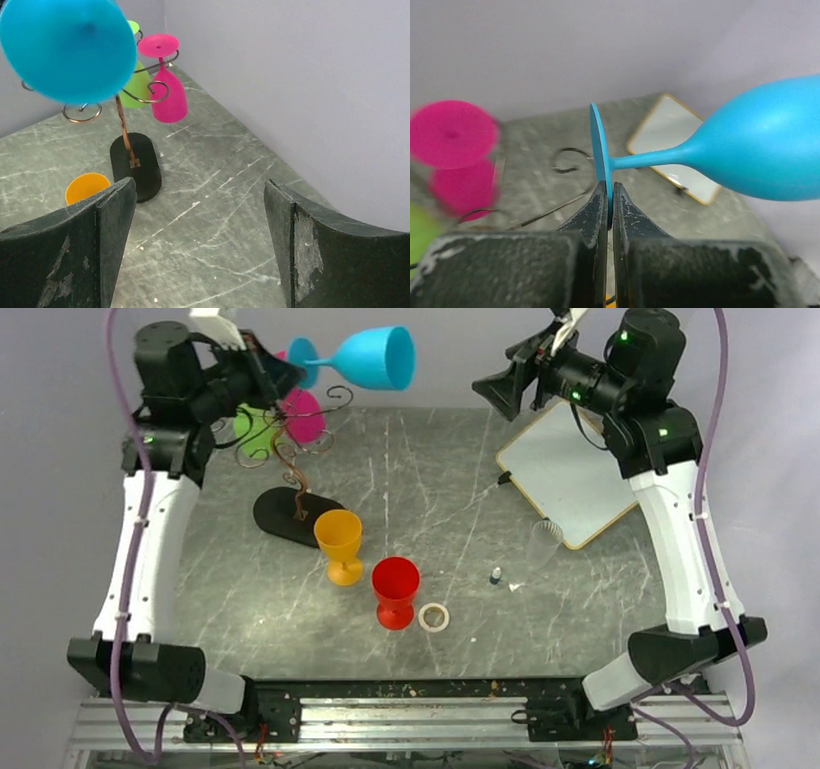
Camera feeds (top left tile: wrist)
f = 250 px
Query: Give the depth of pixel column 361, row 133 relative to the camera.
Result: 0.499 metres
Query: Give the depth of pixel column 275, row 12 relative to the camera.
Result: 0.517 metres
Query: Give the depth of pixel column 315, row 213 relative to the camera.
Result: 0.090 metres
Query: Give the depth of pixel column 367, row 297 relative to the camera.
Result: 0.061 metres
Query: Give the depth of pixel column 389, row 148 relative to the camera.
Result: 0.469 metres
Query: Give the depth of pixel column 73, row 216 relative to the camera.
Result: 0.084 metres
